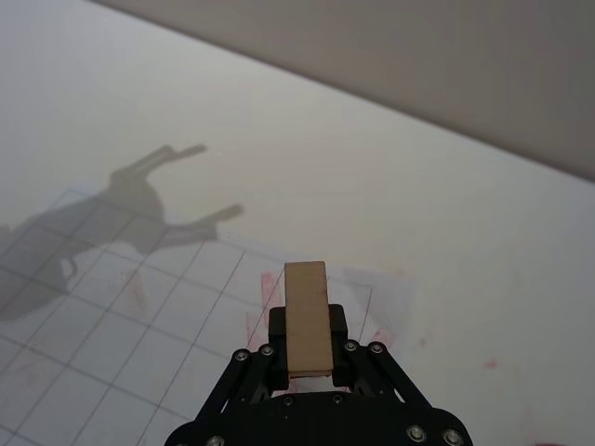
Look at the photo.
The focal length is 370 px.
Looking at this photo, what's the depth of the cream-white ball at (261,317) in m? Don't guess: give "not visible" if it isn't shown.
not visible
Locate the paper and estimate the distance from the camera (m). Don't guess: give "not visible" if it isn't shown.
(131,317), 0.24 m
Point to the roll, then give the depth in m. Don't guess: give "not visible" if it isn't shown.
not visible
